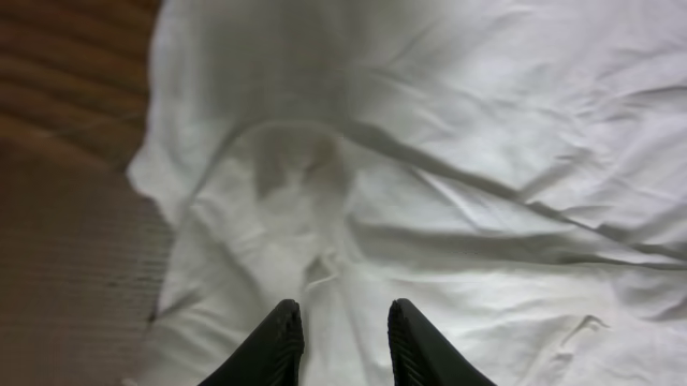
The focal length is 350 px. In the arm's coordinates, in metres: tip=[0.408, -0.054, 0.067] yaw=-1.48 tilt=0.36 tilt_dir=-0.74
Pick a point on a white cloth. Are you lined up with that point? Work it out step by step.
White cloth: at (419, 150)
Where the gripper would land: (304, 233)
Gap right in the picture ≈ 0.058 m
Gap up in the picture ≈ 0.037 m
Picture right, in the arm's axes = (cos(yaw), sin(yaw)) = (cos(-1.48), sin(-1.48)) = (0.091, -0.996)
Picture up, in the arm's axes = (-sin(yaw), cos(yaw)) = (0.996, 0.091)
Move = gap right · picture right + gap up · picture up = 0.058 · (0.091, -0.996) + 0.037 · (0.996, 0.091) = (0.042, -0.054) m
Target = tip + move = (0.408, -0.054) + (0.042, -0.054) = (0.450, -0.108) m
Distance to move = √(0.042² + (-0.054)²) = 0.068 m
Lined up (within 0.02 m)? 0.068 ≥ 0.02, so no
